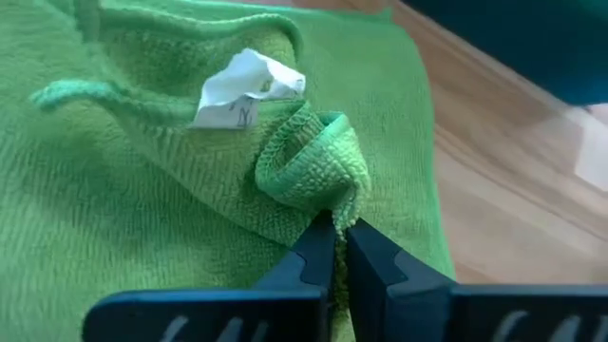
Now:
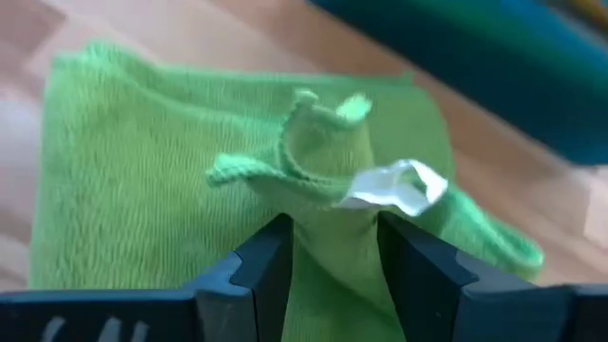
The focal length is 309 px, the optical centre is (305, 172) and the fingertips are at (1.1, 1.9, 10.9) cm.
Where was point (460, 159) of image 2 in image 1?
[450, 101]
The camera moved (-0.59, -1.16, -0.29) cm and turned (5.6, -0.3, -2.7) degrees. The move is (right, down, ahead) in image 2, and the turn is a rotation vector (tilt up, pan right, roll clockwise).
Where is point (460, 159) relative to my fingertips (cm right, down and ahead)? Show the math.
Match in image 1: (450, 101)
Lens distortion: small
Corrected for the turn = (450, 101) rotated by (-5.6, 0.3, 2.7) degrees = (452, 139)
Shift in y = 139 − 159 = -20 px
Pixels from centre = 139 − 172 = -33 px
Depth = (focal length × move down − pixels from centre × move ahead) / shift = (309 × (-1.16) − (-33) × (-0.29)) / (-20) = (-358.44 − 9.57) / (-20) = -368.01 / (-20) = 18.4 cm
Right of the camera = (x − centre x) × depth / focal length = (460 − 305) × 18.4 / 309 = 9.2 cm
Down from the camera = (y − centre y) × depth / focal length = (159 − 172) × 18.4 / 309 = -0.8 cm
From the fingertips = (right, down, depth) − fingertips = (9.2, -0.8, 18.4) − (1.1, 1.9, 10.9) = (8.1, -2.7, 7.5) cm
Between the fingers? no
